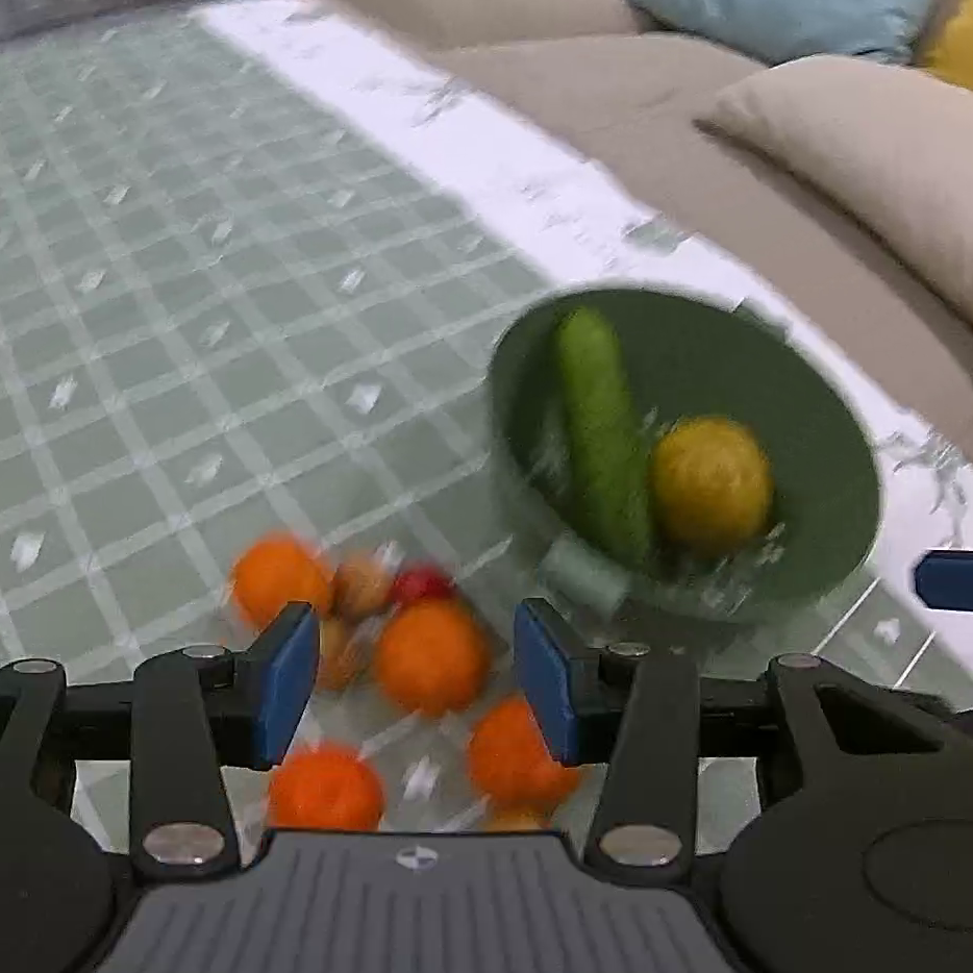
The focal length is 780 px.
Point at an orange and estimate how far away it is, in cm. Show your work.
Pixel: (432, 655)
Edges: (372, 658), (492, 658)
Apparent span = 492 - 372 = 120 px
Real span ≈ 4.7 cm
Depth = focal length · real span / apparent span = 780 · 4.7 / 120 = 30.6 cm
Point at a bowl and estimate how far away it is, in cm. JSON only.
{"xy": [807, 405], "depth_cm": 36.6}
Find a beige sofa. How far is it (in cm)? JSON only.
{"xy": [620, 82], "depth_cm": 77.7}
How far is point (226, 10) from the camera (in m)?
0.861
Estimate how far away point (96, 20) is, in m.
1.980
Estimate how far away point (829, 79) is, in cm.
65.7
